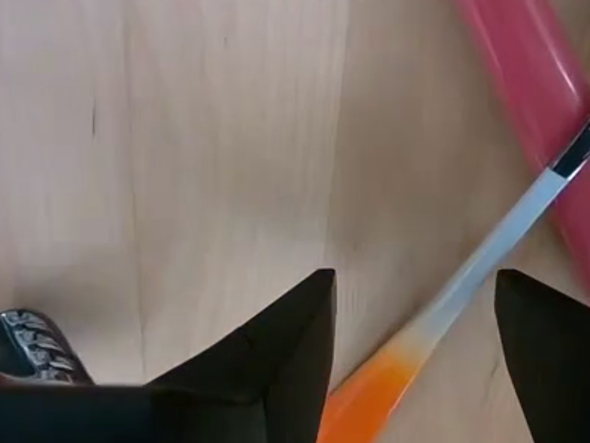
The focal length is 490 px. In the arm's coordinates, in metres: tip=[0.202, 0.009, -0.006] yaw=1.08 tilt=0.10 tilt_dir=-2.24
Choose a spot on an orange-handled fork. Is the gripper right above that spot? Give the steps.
Orange-handled fork: at (487, 267)
Going straight down, the gripper lands at: (415, 270)
Gap right in the image ≈ 0.016 m
Gap up in the image ≈ 0.004 m
Image right, in the arm's axes = (cos(yaw), sin(yaw)) = (cos(1.08), sin(1.08)) = (0.471, 0.882)
Image up, in the arm's axes = (-sin(yaw), cos(yaw)) = (-0.882, 0.471)
Move = gap right × image right + gap up × image up = 0.016 × (0.471, 0.882) + 0.004 × (-0.882, 0.471) = (0.004, 0.016) m
Goal = tip + move = (0.202, 0.009) + (0.004, 0.016) = (0.206, 0.025) m
Length of the move = √(0.004² + 0.016²) = 0.016 m
Lined up (within 0.02 m)? 0.016 < 0.02, so yes
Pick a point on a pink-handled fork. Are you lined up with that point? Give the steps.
Pink-handled fork: at (562, 139)
Going straight down, the gripper lands at: (415, 270)
Gap right in the image ≈ 0.028 m
Gap up in the image ≈ 0.034 m
Image right, in the arm's axes = (cos(yaw), sin(yaw)) = (cos(1.08), sin(1.08)) = (0.471, 0.882)
Image up, in the arm's axes = (-sin(yaw), cos(yaw)) = (-0.882, 0.471)
Move = gap right × image right + gap up × image up = 0.028 × (0.471, 0.882) + 0.034 × (-0.882, 0.471) = (-0.017, 0.041) m
Goal = tip + move = (0.202, 0.009) + (-0.017, 0.041) = (0.185, 0.050) m
Length of the move = √((-0.017)² + 0.041²) = 0.044 m
Lined up (within 0.02 m)? 0.044 ≥ 0.02, so no
